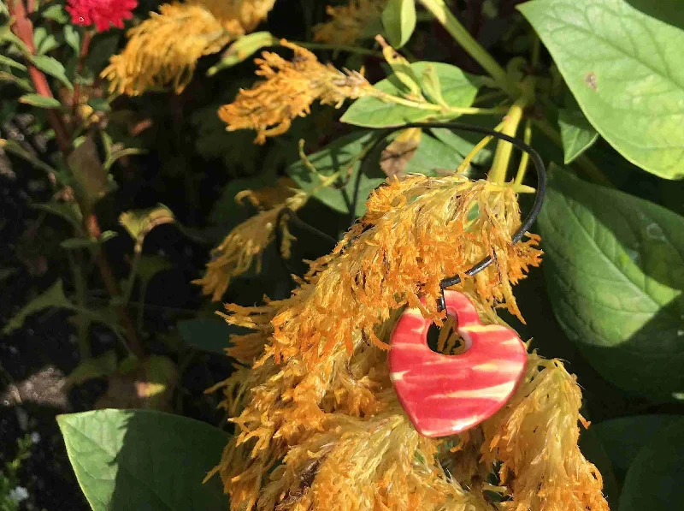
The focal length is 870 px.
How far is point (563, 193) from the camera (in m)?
0.293
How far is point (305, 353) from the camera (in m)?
0.231
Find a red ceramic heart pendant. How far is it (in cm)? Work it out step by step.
Position in the image: (454, 377)
Edge pixels: (396, 390), (524, 346)
Apparent span = √((524 - 396)² + (390 - 346)²) = 135 px
Physical span ≈ 3.6 cm
Depth = focal length · physical span / apparent span = 870 · 3.6 / 135 = 23.2 cm
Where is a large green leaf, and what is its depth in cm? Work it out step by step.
Position in the image: (403, 115)
Edge pixels: (343, 120), (474, 79)
Apparent span = √((474 - 343)² + (120 - 79)²) = 137 px
Physical span ≈ 5.1 cm
Depth = focal length · physical span / apparent span = 870 · 5.1 / 137 = 32.4 cm
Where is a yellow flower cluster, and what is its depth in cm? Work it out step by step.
Position in the image: (291, 92)
Edge pixels: (219, 115), (359, 73)
Apparent span = √((359 - 219)² + (115 - 73)²) = 146 px
Physical span ≈ 5.1 cm
Depth = focal length · physical span / apparent span = 870 · 5.1 / 146 = 30.4 cm
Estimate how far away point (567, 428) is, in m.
0.227
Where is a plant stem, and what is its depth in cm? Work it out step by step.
Position in the image: (442, 109)
Edge pixels: (379, 97), (505, 112)
Apparent span = √((505 - 379)² + (112 - 97)²) = 127 px
Physical span ≈ 4.6 cm
Depth = focal length · physical span / apparent span = 870 · 4.6 / 127 = 31.5 cm
